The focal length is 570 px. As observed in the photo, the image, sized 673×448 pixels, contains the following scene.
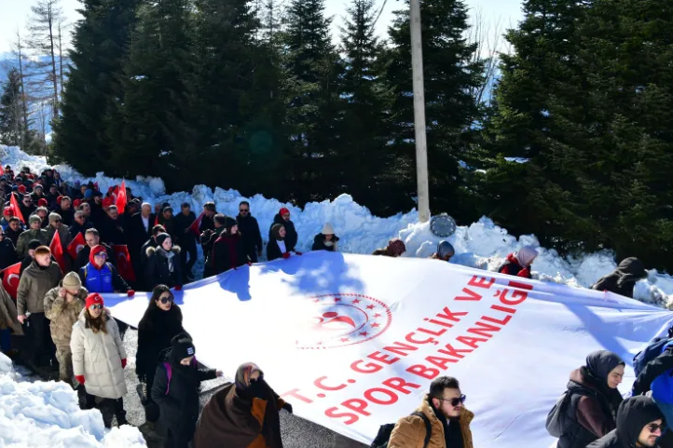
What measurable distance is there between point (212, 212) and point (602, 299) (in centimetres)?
811

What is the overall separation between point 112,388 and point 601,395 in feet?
16.3

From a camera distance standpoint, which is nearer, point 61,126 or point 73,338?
point 73,338

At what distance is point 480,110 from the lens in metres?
16.3

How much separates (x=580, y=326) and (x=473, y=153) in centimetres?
845

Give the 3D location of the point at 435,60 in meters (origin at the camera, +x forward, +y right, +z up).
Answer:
(16.90, 2.85, 4.76)

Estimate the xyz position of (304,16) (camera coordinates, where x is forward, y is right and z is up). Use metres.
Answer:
(19.19, -1.11, 7.00)

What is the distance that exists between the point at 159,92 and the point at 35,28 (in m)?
27.0

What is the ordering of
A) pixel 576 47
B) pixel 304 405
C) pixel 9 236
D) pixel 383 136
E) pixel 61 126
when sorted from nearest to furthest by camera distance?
1. pixel 304 405
2. pixel 9 236
3. pixel 576 47
4. pixel 383 136
5. pixel 61 126

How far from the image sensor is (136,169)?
21.2 m

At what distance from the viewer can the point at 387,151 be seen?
57.5 ft

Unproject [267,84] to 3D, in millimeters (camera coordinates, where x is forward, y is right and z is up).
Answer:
(17195, -2130, 4251)

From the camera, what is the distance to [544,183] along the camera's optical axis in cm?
1289

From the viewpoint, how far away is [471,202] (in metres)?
14.4

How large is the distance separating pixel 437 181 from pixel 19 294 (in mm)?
12260

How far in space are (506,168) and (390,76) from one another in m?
5.47

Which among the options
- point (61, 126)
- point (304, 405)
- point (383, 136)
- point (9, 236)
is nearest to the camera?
point (304, 405)

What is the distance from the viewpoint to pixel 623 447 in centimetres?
371

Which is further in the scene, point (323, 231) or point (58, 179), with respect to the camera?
point (58, 179)

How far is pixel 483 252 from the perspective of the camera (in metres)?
12.3

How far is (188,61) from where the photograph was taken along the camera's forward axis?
1857cm

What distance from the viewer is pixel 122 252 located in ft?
34.7

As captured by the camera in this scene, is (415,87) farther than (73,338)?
Yes
